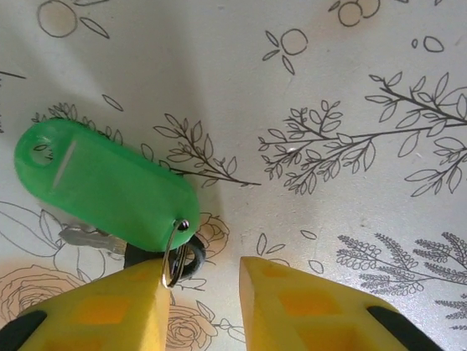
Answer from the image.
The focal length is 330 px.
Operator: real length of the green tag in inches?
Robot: 2.0
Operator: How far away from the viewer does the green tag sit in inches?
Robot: 3.2
